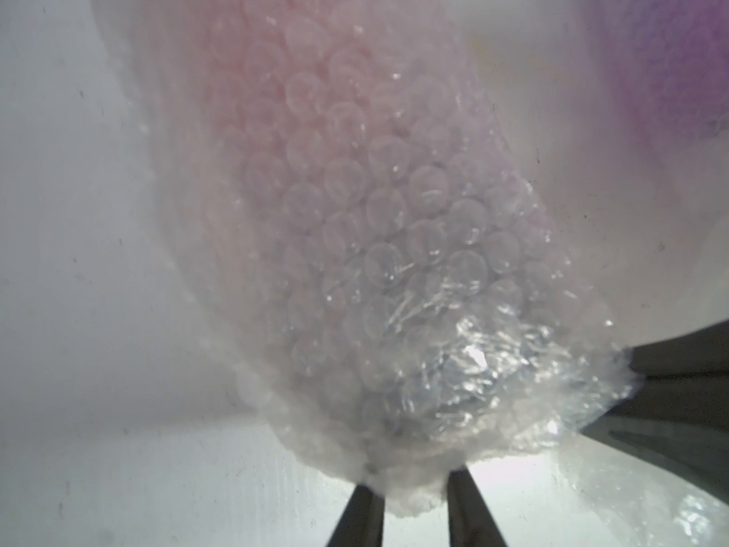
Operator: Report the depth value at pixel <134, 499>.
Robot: 15.6cm
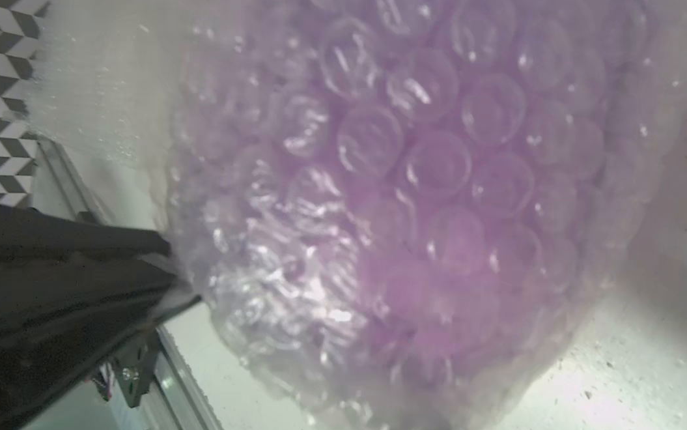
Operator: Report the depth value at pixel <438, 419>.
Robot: 8.1cm
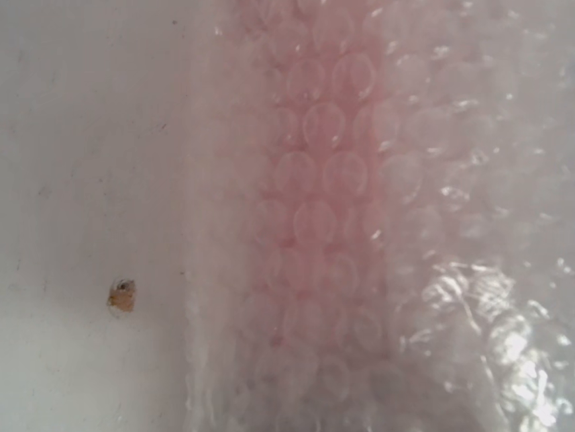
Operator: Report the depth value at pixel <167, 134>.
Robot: 16.6cm
